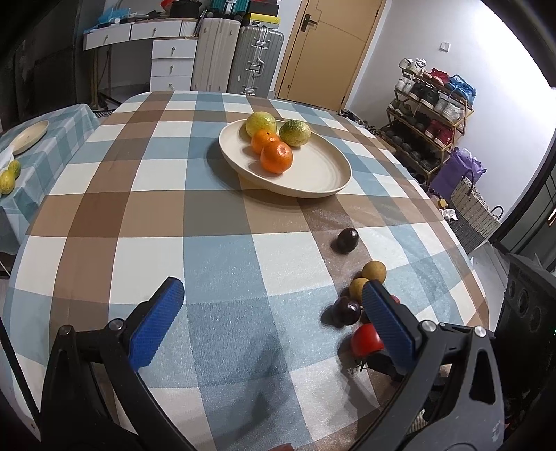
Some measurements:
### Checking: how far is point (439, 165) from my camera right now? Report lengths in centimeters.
Around 123.6 cm.

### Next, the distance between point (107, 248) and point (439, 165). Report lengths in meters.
Around 1.846 m.

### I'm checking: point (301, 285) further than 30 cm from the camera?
No.

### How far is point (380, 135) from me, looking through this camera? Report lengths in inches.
Around 65.8 in.

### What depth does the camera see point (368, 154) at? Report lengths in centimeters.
Around 45.2 cm.

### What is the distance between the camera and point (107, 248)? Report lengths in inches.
Around 6.0 in.

